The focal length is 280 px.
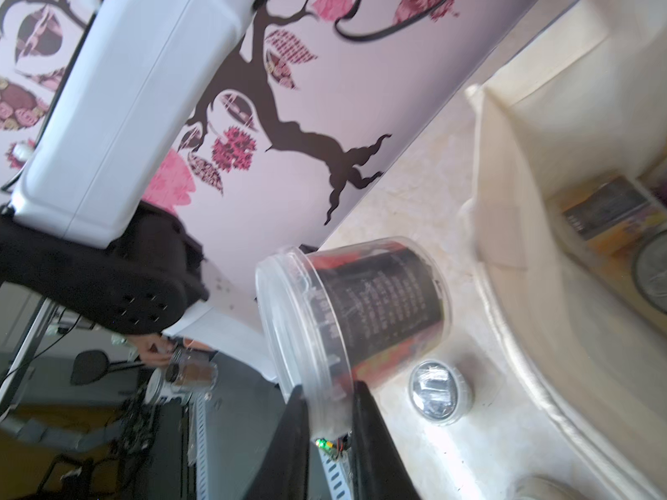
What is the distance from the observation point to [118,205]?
18.4 cm

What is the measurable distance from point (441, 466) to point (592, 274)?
0.911ft

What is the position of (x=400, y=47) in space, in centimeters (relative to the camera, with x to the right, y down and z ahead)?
(12.9, -36.5, 53.3)

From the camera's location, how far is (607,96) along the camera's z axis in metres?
0.194

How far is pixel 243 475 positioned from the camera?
57.9 cm

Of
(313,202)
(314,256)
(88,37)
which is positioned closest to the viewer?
(314,256)

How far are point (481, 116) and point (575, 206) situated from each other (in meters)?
0.199

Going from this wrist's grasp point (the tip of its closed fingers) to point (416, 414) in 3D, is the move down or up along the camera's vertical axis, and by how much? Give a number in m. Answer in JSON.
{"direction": "down", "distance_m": 0.170}

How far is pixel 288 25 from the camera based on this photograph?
1.484ft

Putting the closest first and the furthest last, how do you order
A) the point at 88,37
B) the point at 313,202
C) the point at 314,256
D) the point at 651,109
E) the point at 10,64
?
the point at 314,256 < the point at 88,37 < the point at 651,109 < the point at 10,64 < the point at 313,202

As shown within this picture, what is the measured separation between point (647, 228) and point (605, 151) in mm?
77

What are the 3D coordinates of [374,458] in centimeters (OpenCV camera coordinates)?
(0.9, 4.4, 6.4)

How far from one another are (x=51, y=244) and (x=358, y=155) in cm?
55.6

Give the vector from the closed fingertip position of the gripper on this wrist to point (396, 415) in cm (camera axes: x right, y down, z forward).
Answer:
(9.3, 18.1, 32.7)

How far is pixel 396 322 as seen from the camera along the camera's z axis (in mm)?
105

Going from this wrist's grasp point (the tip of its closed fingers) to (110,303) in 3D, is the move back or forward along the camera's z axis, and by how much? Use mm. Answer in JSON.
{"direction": "forward", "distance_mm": 104}

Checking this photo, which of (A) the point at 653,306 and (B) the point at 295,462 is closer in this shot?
(B) the point at 295,462

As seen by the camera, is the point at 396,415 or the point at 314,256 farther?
the point at 396,415

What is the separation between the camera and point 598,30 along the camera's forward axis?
0.161 metres

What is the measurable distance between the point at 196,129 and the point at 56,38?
0.650 feet

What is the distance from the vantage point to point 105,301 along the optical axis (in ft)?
0.652

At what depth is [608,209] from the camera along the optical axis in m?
0.271

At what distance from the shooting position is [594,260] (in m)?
0.283

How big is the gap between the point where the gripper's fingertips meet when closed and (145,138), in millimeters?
177

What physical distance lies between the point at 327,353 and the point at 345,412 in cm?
1.9

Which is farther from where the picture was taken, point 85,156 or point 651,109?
point 651,109

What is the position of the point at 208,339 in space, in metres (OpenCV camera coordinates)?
(-0.123, 0.082, 0.277)
